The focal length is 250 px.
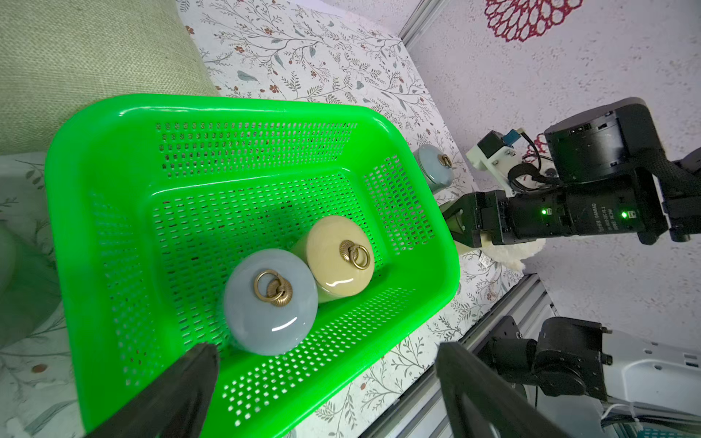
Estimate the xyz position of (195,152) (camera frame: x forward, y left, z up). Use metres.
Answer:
(0.252, 0.145, 0.062)

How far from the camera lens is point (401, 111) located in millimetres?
571

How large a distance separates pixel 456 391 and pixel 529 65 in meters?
0.728

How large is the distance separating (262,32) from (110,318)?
46.6 centimetres

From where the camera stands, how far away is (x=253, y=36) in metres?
0.424

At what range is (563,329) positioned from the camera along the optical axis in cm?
34.2

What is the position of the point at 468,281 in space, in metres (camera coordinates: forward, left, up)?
(0.464, -0.250, -0.116)

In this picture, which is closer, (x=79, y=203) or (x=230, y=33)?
(x=79, y=203)

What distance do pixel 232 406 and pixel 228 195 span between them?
0.203 metres

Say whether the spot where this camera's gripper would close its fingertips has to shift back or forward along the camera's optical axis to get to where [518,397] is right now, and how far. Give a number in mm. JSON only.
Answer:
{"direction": "back", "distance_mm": 26}

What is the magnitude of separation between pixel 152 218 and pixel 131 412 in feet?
0.788

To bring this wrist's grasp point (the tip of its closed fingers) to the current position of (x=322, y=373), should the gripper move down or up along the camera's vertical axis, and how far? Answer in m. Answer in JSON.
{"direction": "down", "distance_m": 0.065}

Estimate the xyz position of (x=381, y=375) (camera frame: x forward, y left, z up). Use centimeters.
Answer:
(31.7, -5.9, -19.3)

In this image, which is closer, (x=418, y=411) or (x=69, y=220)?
(x=69, y=220)

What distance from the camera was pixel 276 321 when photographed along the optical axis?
7.38 inches

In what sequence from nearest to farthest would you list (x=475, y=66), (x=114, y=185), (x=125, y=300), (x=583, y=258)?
(x=125, y=300)
(x=114, y=185)
(x=583, y=258)
(x=475, y=66)

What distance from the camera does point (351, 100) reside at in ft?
1.613

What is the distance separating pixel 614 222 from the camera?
0.237 meters

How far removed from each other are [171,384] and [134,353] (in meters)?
0.137

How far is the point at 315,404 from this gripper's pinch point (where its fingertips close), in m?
0.112

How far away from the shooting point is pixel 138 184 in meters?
0.238

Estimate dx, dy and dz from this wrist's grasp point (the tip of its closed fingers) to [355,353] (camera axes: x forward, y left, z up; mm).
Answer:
(115, -16, -59)

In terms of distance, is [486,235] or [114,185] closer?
[114,185]

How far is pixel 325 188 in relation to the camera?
37.5cm

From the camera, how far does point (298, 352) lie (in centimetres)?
23.2

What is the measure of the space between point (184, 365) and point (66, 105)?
0.708ft

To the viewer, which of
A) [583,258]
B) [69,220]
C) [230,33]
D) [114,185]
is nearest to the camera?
[69,220]
